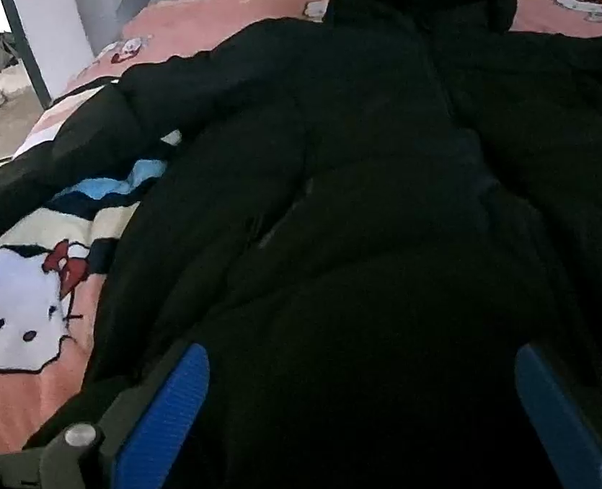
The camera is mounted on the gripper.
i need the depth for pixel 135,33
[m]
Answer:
0.844 m.
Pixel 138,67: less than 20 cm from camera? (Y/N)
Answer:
N.
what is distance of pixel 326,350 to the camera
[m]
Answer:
0.171 m.
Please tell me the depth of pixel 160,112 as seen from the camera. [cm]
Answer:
40.9 cm.
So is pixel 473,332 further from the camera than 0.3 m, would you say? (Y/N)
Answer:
N.
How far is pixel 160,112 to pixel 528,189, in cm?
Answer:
33.9 cm.
